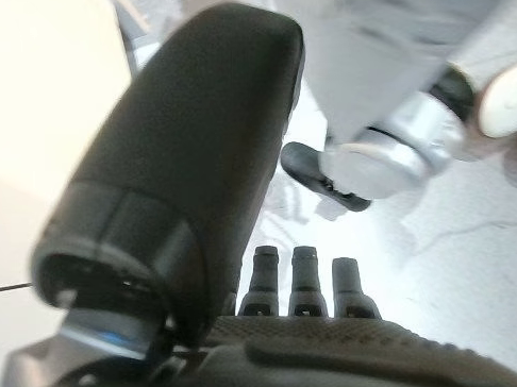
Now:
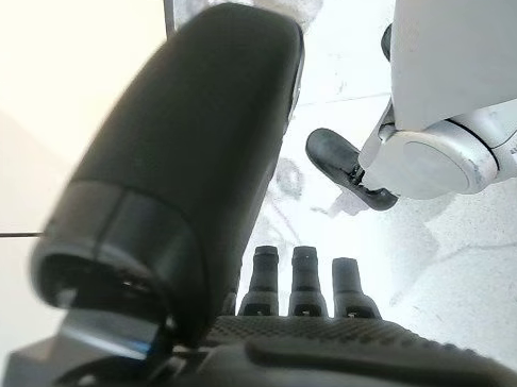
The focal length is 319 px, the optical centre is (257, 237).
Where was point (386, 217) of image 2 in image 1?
[368, 215]
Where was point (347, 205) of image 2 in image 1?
[327, 211]
